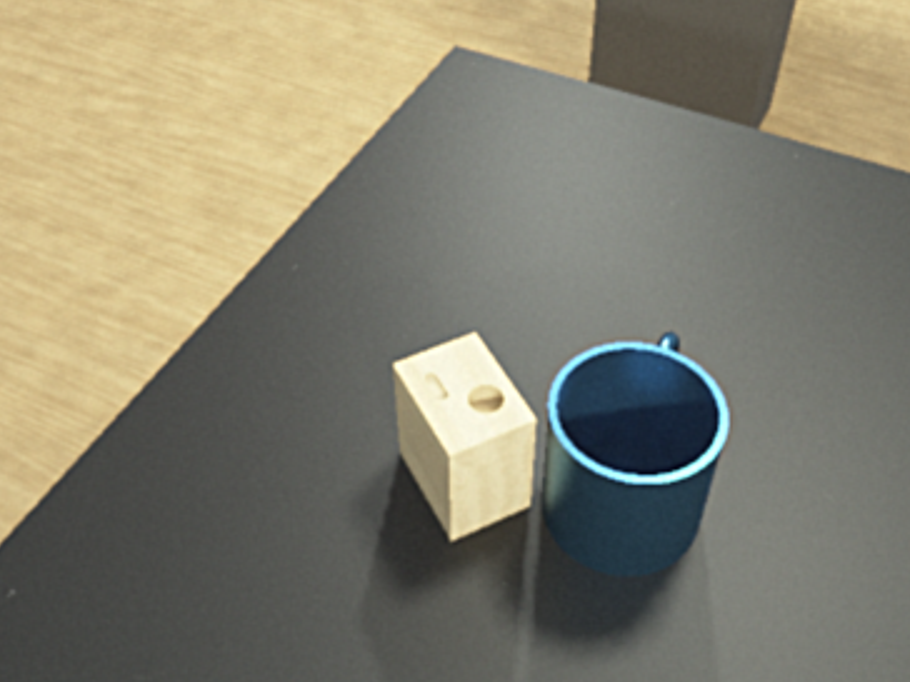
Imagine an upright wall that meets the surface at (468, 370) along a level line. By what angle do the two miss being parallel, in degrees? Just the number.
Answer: 90
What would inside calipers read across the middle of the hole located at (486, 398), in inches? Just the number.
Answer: 0.7
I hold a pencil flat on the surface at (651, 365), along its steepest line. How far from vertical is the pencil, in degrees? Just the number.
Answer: 0
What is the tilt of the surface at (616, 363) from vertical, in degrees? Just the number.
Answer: 0
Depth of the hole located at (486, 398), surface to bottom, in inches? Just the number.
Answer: 0.4
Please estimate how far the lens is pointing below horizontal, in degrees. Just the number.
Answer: 48
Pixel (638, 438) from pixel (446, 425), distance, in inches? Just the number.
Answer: 5.2
